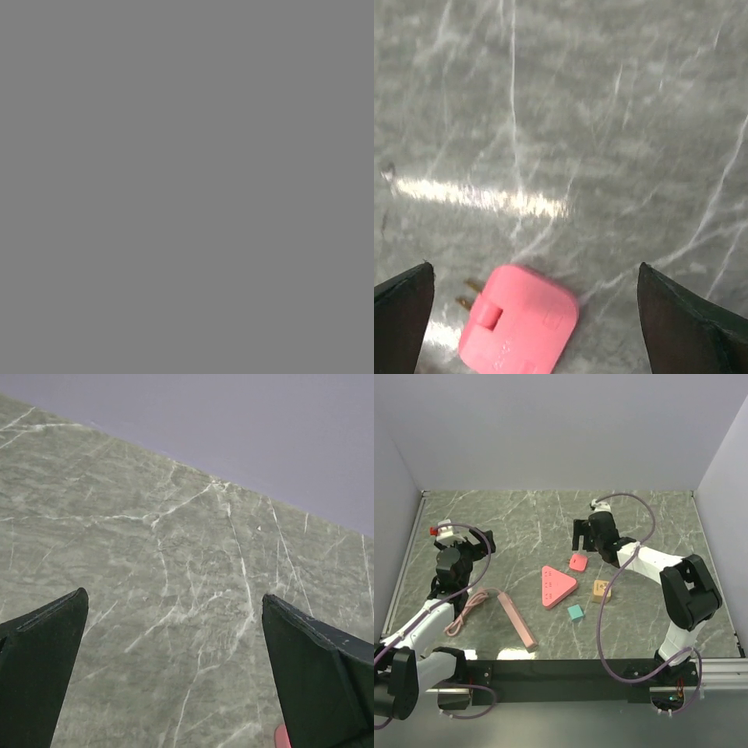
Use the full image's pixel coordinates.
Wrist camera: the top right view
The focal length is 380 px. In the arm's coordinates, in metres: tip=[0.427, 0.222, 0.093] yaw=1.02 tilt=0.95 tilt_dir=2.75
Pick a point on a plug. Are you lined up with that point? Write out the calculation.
Plug: at (519, 328)
Going straight down, the gripper lands at: (567, 266)
Gap right in the image ≈ -0.025 m
Gap up in the image ≈ -0.034 m
Image right, in the arm's axes = (cos(yaw), sin(yaw)) = (cos(1.02), sin(1.02)) = (0.523, 0.852)
Image up, in the arm's axes = (-sin(yaw), cos(yaw)) = (-0.852, 0.523)
Move = gap right × image right + gap up × image up = -0.025 × (0.523, 0.852) + (-0.034) × (-0.852, 0.523) = (0.016, -0.039) m
Goal = tip + move = (0.427, 0.222) + (0.016, -0.039) = (0.443, 0.183) m
Length of the move = √(0.016² + (-0.039)²) = 0.042 m
Lined up (within 0.02 m)? 0.042 ≥ 0.02, so no
